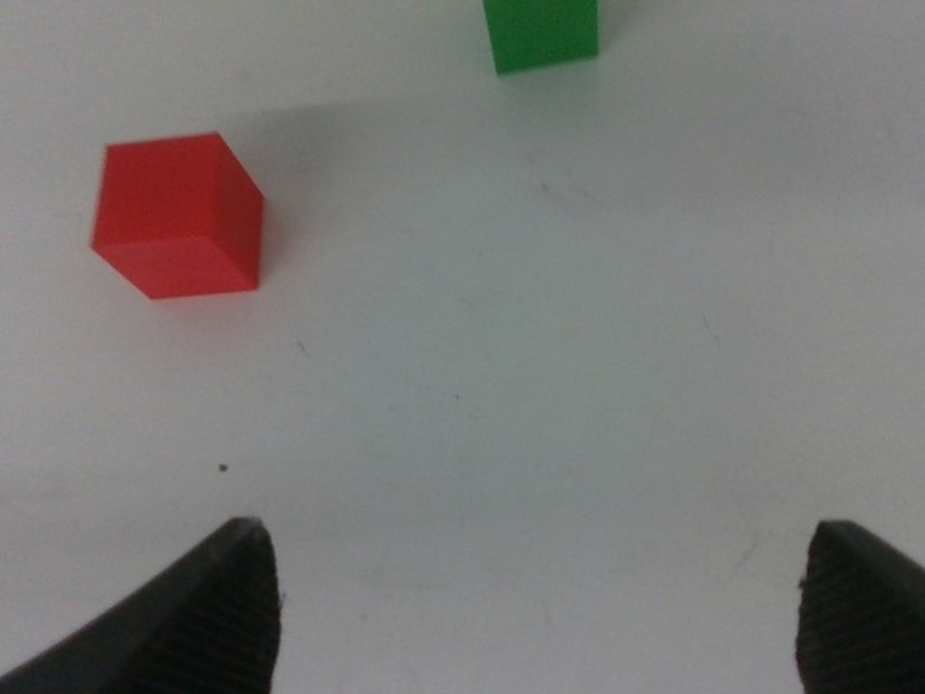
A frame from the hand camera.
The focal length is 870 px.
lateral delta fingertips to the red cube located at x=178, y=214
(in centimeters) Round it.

14 cm left

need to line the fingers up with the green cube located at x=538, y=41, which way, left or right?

Right

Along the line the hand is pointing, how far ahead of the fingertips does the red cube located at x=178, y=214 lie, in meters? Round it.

0.25 m

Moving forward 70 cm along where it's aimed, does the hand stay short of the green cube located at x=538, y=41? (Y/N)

N

